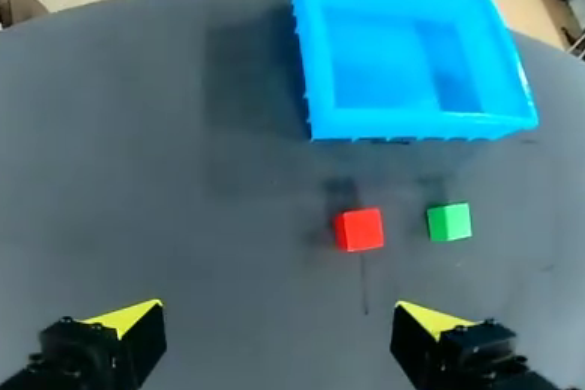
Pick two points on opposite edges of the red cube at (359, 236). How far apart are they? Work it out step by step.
Actual span ~ 3.2 cm
Edge pixels: (356, 210), (362, 252)
Span in the image = sqrt((362 - 356)**2 + (252 - 210)**2) = 42 px
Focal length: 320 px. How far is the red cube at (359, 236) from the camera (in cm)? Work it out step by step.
Depth = focal length * actual span / span in the image = 320 * 3.2 / 42 = 24.4 cm
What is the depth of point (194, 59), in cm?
26.9
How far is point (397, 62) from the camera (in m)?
0.287
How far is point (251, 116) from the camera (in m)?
0.265
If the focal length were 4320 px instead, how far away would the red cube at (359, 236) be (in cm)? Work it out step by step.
Depth = focal length * actual span / span in the image = 4320 * 3.2 / 42 = 329.1 cm
